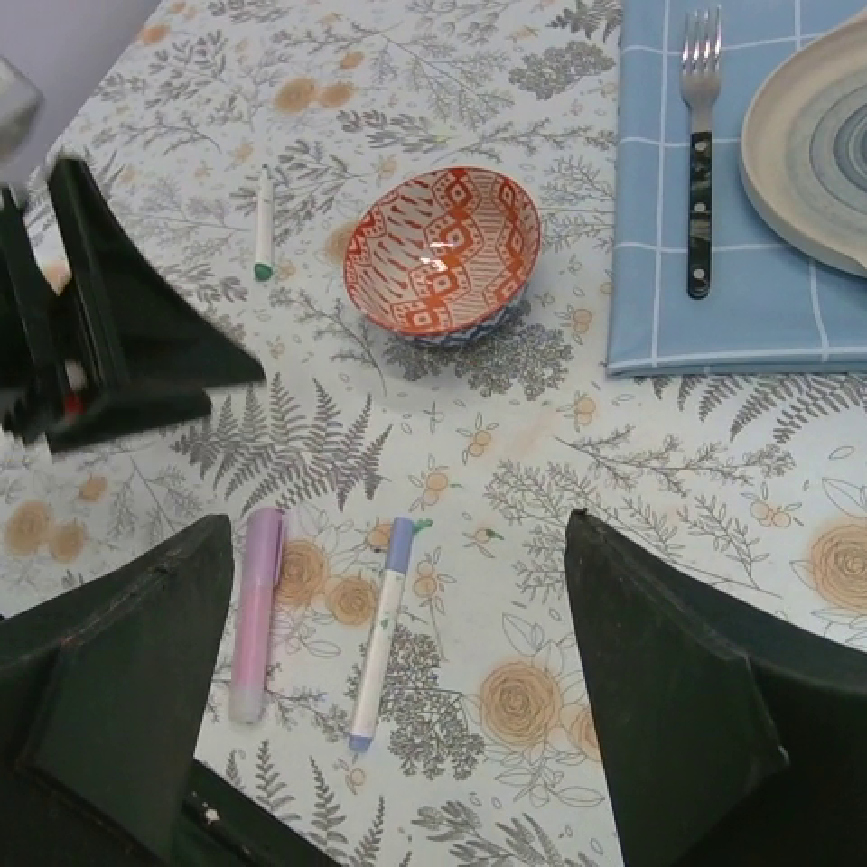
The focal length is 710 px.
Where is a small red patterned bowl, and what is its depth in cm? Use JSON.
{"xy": [443, 253], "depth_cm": 45.8}
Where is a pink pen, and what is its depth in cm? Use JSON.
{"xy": [266, 522], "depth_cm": 42.7}
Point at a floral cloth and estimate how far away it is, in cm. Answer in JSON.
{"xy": [820, 497], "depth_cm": 34.3}
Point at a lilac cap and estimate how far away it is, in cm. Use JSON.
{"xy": [401, 528], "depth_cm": 39.7}
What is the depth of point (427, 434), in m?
0.425
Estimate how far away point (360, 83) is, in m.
0.574
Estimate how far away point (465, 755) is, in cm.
34.7
